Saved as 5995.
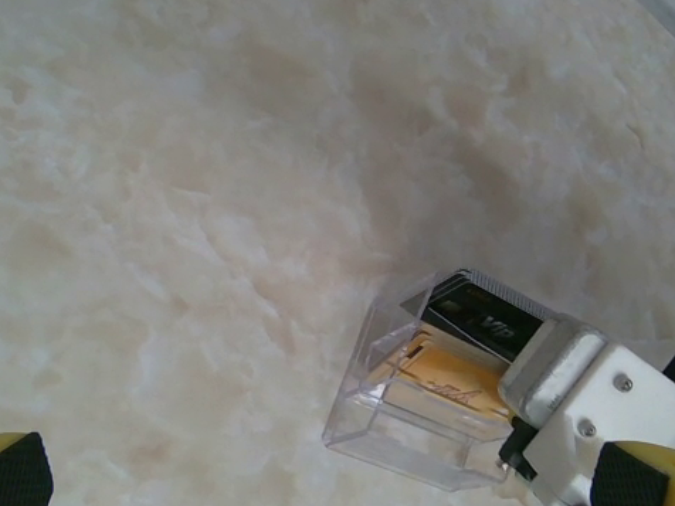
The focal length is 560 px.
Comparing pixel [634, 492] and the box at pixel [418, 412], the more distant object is the box at pixel [418, 412].
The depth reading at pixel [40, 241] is 11.5 inches.
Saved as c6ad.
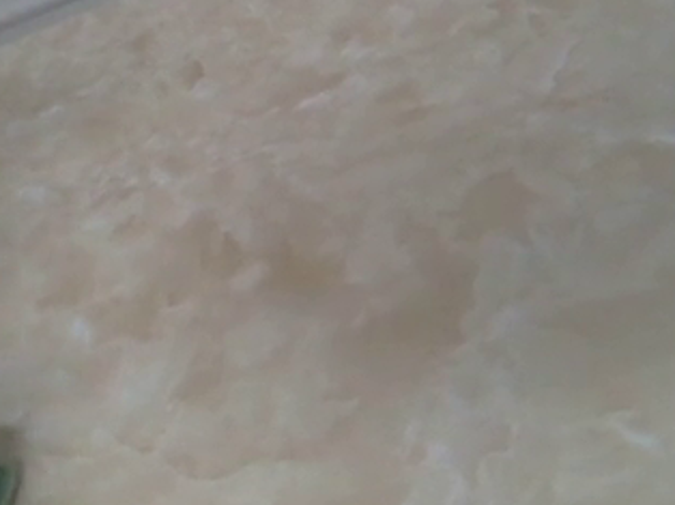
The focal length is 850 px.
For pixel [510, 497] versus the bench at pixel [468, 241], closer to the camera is pixel [510, 497].
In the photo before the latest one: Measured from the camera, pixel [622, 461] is 3.4 inches away.
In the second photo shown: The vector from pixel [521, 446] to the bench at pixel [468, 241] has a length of 3.3 inches.
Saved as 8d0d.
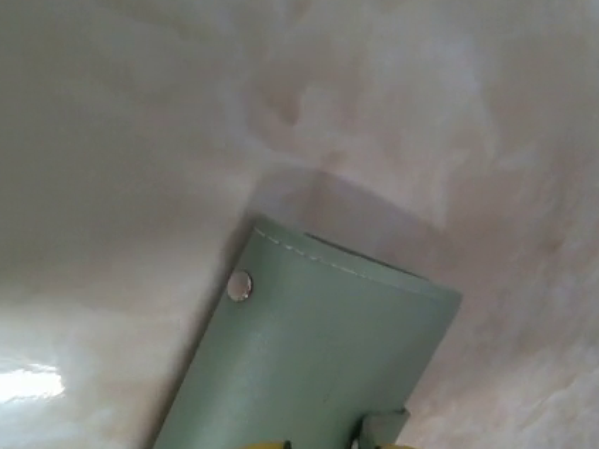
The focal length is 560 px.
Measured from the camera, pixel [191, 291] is 4.8 inches away.
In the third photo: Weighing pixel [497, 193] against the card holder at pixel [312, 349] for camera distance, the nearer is the card holder at pixel [312, 349].
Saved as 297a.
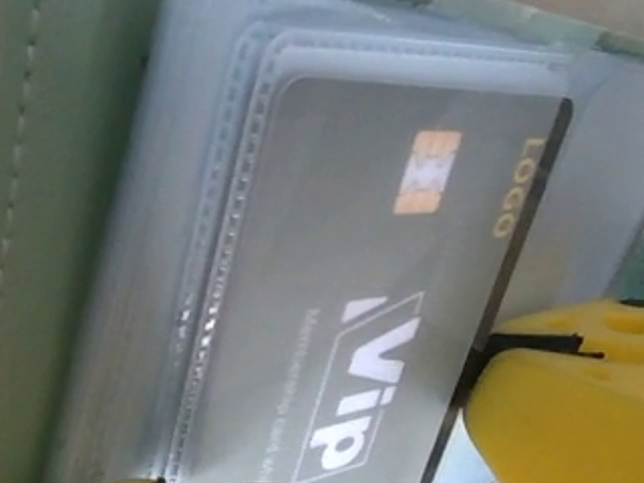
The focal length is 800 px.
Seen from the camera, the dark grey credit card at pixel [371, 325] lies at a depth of 4.3 inches.
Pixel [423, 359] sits 4.8 inches from the camera.
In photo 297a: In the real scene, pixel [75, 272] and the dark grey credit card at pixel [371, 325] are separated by 1.7 inches, point to point.
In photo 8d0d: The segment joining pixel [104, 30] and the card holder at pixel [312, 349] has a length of 3.0 inches.
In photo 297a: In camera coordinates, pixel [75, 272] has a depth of 3.2 inches.
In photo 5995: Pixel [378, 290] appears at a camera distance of 14.7 inches.
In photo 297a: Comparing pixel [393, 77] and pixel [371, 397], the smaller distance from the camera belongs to pixel [393, 77].
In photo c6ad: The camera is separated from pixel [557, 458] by 11.3 inches.
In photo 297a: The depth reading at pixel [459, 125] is 4.0 inches.
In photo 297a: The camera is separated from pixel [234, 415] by 3.8 inches.
